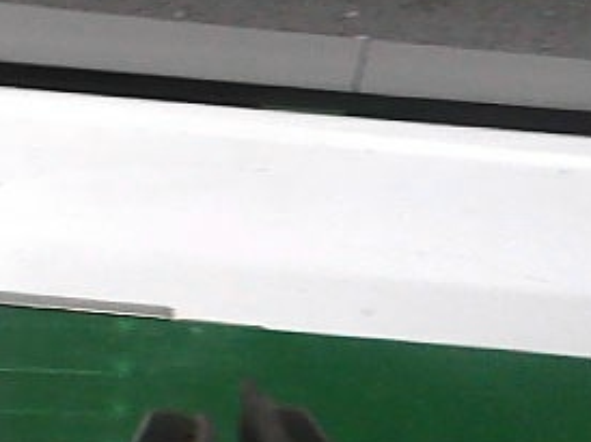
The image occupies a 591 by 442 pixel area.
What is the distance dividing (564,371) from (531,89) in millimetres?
194

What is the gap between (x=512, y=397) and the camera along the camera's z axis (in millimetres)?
371

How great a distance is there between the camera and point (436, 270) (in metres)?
0.486

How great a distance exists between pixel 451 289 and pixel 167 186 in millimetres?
140

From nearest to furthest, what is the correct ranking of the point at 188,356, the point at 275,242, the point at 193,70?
1. the point at 188,356
2. the point at 275,242
3. the point at 193,70

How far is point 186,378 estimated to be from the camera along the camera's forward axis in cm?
35.8

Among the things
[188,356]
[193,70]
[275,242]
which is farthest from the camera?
[193,70]

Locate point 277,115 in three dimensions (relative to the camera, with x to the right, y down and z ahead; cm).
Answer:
(-0.9, -5.3, 53.4)

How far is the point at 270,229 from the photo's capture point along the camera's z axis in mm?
489

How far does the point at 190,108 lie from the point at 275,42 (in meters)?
0.057

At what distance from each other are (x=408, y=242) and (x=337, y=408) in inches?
5.91

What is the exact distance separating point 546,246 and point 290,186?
123 mm

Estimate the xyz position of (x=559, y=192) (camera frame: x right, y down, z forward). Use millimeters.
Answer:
(128, -14, 526)

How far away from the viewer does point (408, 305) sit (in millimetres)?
472

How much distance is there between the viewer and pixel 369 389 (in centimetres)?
36.5

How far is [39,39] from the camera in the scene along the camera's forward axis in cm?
50.5

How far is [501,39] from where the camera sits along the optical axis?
0.498m

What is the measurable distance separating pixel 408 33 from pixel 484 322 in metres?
0.137

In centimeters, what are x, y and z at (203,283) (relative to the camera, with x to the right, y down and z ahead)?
(-4.0, 2.8, 46.4)

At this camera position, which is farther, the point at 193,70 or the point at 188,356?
the point at 193,70

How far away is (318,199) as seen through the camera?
1.652 feet

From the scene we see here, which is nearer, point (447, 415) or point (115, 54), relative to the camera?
point (447, 415)
